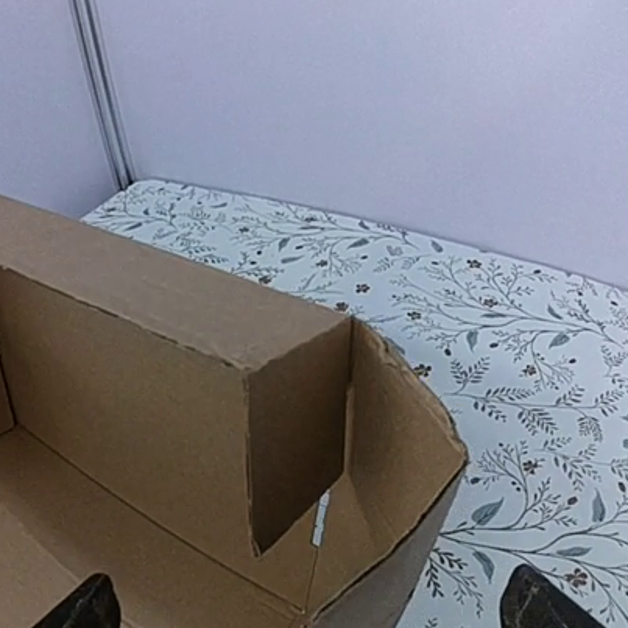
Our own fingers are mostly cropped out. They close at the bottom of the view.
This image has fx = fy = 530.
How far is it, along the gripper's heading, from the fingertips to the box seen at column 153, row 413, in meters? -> 0.153 meters
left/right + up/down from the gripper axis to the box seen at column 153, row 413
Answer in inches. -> 2.9 inches to the left / 2.3 inches down
